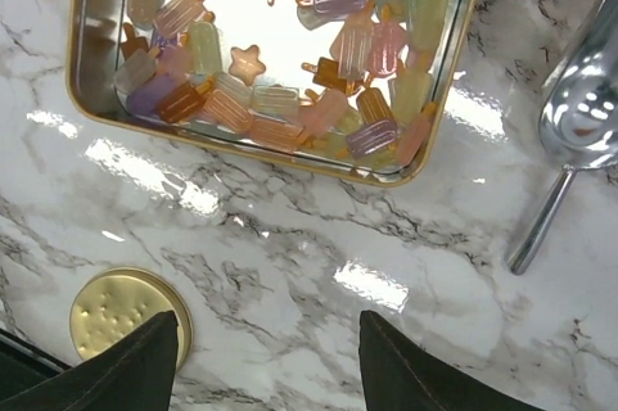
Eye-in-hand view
Does the end effector have to travel left to line up with the tray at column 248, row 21? (yes/no)
Answer: Yes.
Find the left/right offset of the round gold lid relative to the tips of the gripper.
Answer: 10.2 cm to the left.
How far forward, along the gripper's axis, is the tray from the tips of the jaws?
Answer: Around 19.5 cm.
How far in the gripper's pointing direction does the round gold lid lie beyond the fingertips?
Answer: Around 11.1 cm.
